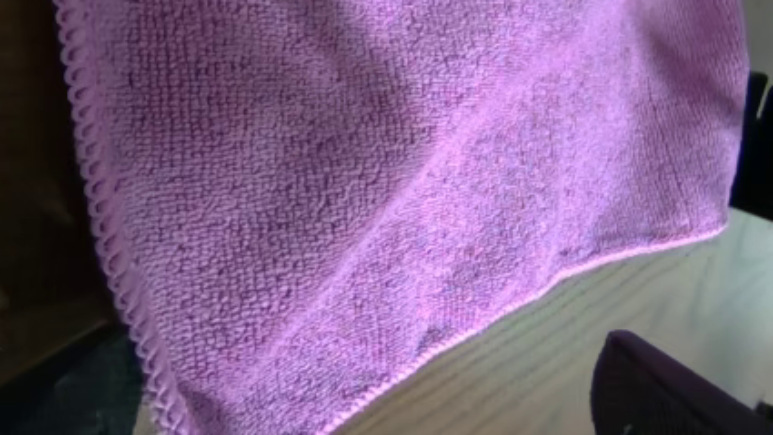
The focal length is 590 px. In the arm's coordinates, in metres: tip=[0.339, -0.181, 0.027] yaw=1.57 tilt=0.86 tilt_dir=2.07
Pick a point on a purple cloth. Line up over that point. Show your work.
Purple cloth: at (401, 17)
Spot straight below the gripper: (248, 308)
Offset right in the picture ≈ 0.043 m
Offset up in the picture ≈ 0.061 m
Picture right, in the arm's axes = (cos(yaw), sin(yaw)) = (cos(1.57), sin(1.57)) = (0.001, 1.000)
Picture up, in the arm's axes = (-sin(yaw), cos(yaw)) = (-1.000, 0.001)
Move = offset right * picture right + offset up * picture up = 0.043 * (0.001, 1.000) + 0.061 * (-1.000, 0.001) = (-0.061, 0.043) m
New position = tip + move = (0.339, -0.181) + (-0.061, 0.043) = (0.278, -0.138) m
Length of the move = sqrt((-0.061)^2 + 0.043^2) = 0.075 m
Already lined up (within 0.02 m)? 0.075 >= 0.02, so no
